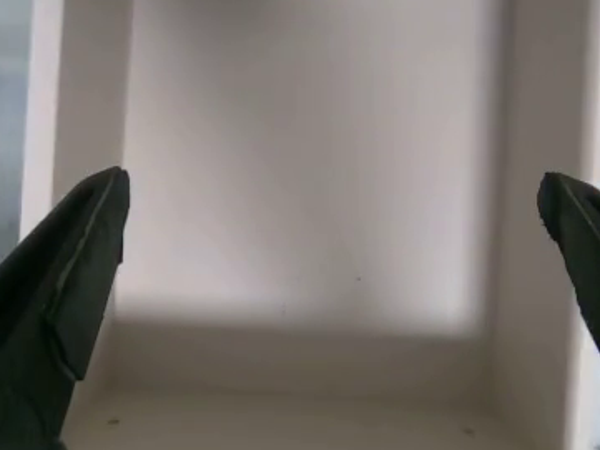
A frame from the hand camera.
straight-line distance the drawer floor seen at (318, 118) to the spot at pixel (108, 62) = 15.9 cm.
the spot at pixel (393, 100) distance from lens = 42.5 cm.
range the spot at pixel (585, 2) to the spot at pixel (201, 30) = 27.0 cm.
the drawer floor seen at (318, 118) depth estimate = 42.3 cm.
